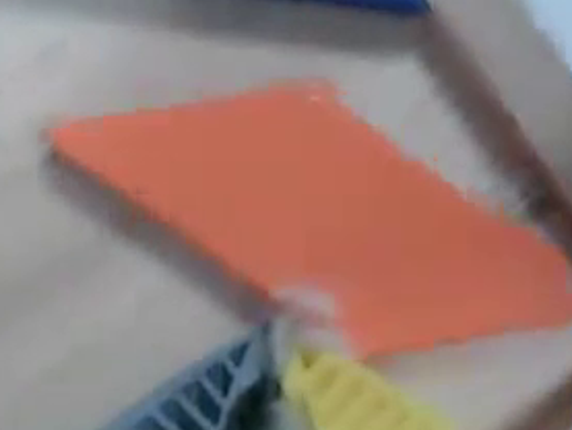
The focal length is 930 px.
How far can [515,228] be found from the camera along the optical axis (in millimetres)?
123

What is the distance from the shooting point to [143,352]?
0.128 metres

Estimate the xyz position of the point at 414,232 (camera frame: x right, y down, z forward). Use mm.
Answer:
(17, 2, 123)

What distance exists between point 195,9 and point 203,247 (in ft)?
0.103

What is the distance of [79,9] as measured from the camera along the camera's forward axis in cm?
12.3

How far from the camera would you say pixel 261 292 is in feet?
0.416

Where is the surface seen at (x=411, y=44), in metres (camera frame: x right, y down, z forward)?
(0.017, -0.023, 0.123)

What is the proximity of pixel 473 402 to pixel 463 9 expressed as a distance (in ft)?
0.175

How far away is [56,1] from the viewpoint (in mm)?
123

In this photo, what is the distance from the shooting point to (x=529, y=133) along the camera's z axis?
0.118 metres

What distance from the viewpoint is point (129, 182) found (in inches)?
4.84

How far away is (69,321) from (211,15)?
4.5 cm

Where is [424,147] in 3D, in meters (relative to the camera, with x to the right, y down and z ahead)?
(0.019, -0.009, 0.125)

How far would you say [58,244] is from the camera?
4.99 inches

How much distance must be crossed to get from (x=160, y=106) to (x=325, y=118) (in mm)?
22

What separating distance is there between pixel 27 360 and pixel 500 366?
0.064 m

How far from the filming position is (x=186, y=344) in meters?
0.128
